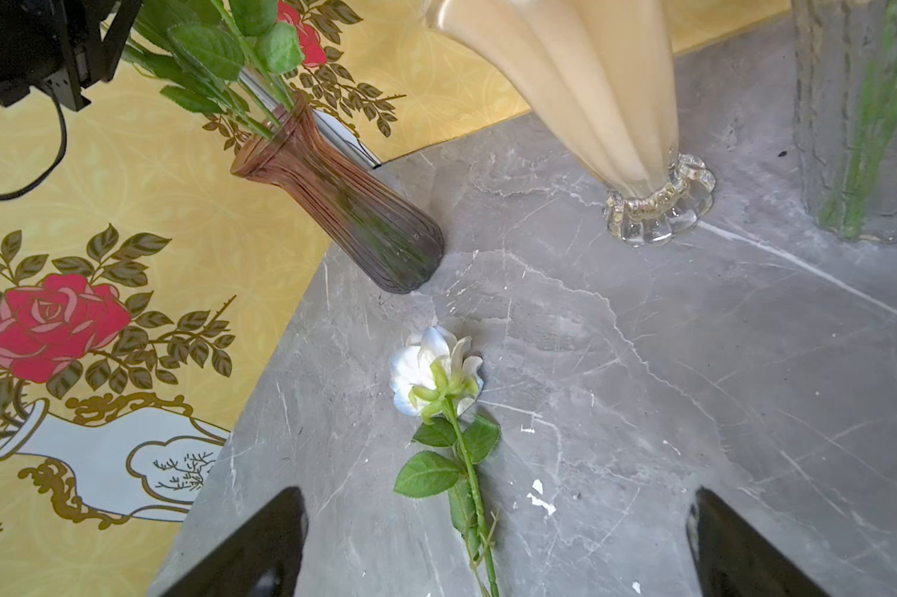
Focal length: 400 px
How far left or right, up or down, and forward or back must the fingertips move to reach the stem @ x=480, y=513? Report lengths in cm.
0.8 centimeters to the left, 17.2 centimeters down and 11.9 centimeters forward in the gripper frame.
